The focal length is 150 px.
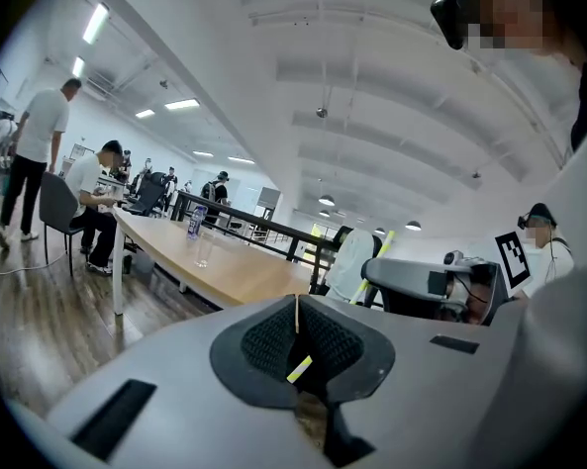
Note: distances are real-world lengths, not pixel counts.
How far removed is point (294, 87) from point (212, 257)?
3.491 metres

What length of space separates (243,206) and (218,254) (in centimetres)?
544.7

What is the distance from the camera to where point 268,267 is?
0.885 meters

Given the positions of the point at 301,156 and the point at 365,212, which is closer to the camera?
the point at 301,156

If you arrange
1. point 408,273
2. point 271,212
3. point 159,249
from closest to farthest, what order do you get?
1. point 408,273
2. point 159,249
3. point 271,212

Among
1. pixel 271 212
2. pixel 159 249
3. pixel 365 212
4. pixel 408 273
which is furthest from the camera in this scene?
pixel 365 212

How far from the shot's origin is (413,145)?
106.24 inches

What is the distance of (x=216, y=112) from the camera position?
149.5 centimetres

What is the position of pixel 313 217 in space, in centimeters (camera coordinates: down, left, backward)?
(-79.0, -90.4, -673.2)

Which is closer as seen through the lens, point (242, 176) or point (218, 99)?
point (218, 99)

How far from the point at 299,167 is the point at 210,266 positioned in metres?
5.615

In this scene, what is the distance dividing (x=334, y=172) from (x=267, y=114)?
3273 mm

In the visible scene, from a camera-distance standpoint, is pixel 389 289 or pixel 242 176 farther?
pixel 242 176

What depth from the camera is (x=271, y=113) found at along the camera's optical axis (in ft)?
8.063

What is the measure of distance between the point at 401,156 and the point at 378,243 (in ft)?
12.440

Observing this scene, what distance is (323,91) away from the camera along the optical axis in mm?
2229

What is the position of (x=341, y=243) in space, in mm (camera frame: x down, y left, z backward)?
(68, -334, -1024)

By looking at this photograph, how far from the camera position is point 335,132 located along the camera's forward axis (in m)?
3.309

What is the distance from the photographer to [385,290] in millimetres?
147

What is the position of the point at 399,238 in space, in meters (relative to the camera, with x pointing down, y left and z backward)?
(0.268, -5.086, -6.316)

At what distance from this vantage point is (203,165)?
5.457 meters

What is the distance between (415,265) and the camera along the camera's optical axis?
0.119 m

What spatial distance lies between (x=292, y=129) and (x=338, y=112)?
1413 millimetres
